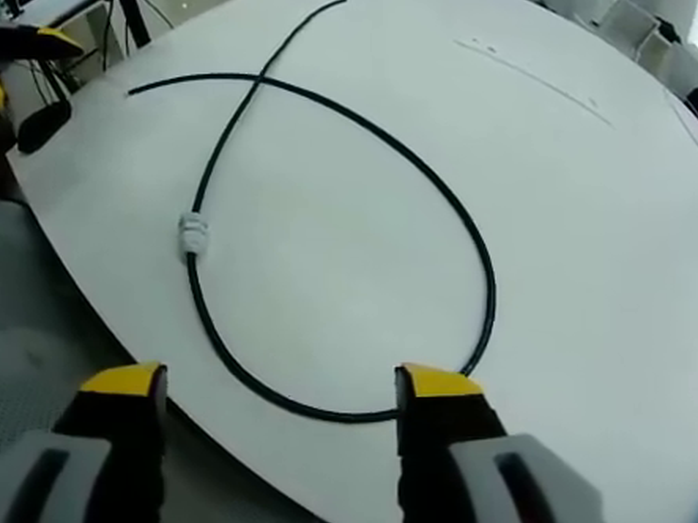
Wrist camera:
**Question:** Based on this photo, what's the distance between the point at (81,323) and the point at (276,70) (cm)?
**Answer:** Approximately 35.1 centimetres

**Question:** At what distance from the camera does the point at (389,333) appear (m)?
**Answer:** Approximately 0.211 metres

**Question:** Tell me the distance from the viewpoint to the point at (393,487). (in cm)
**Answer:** Approximately 16.5 centimetres

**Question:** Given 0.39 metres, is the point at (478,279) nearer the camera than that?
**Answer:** Yep

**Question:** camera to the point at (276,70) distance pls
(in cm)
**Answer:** Approximately 34.8 centimetres

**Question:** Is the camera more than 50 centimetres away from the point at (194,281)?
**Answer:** Nope

